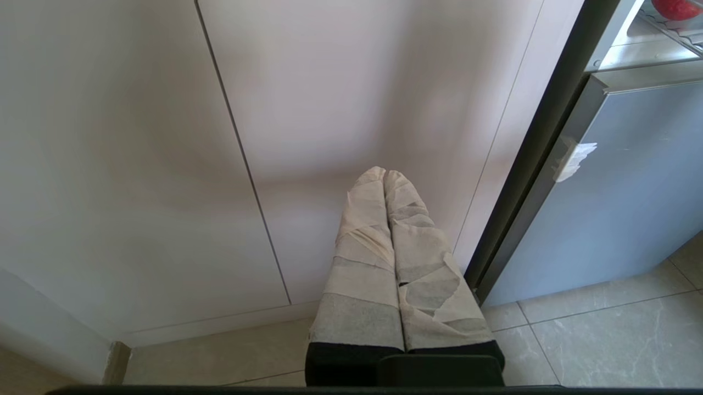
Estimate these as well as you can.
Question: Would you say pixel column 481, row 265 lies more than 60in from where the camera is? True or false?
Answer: false

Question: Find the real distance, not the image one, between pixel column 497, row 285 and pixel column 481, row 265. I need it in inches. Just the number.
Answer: 2.7

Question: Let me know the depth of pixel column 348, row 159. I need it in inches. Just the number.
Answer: 25.3

